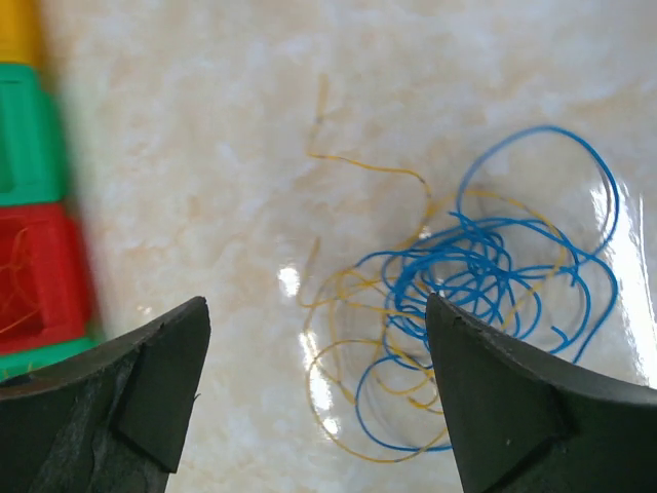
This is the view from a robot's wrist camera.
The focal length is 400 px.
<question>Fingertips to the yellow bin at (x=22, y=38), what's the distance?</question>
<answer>15.2 in</answer>
